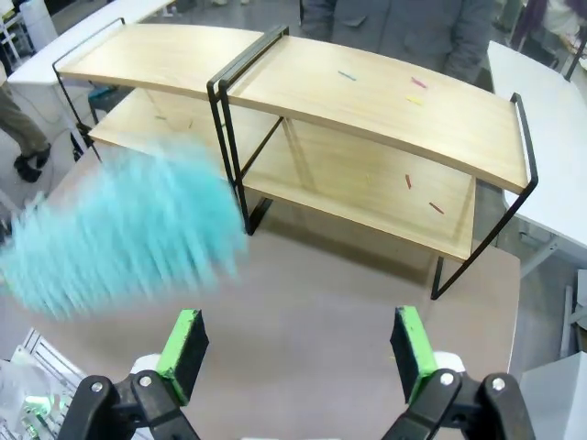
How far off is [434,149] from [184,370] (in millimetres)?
338

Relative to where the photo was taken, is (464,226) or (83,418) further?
(464,226)

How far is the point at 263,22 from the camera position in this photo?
3032 millimetres

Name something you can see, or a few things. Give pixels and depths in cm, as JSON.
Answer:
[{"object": "shelves", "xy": [385, 104], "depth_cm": 38.5}]

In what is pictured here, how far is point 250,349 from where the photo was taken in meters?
0.557

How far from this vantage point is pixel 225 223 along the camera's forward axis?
0.664ft

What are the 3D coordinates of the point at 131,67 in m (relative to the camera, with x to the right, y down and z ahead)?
(-0.266, -0.261, 0.456)

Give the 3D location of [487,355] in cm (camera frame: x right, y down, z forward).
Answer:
(37.3, 24.8, 53.1)

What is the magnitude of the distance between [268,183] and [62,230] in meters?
0.363

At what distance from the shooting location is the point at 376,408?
497 mm

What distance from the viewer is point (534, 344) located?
1215 mm

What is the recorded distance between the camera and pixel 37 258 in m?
0.236

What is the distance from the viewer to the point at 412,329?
4.37 inches

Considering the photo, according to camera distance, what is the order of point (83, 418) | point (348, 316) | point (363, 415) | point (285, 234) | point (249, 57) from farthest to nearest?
point (285, 234)
point (348, 316)
point (363, 415)
point (249, 57)
point (83, 418)

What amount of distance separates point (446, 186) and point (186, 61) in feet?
1.582

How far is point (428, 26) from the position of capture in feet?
2.132

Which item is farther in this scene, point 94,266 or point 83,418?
point 94,266

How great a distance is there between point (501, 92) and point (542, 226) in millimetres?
599
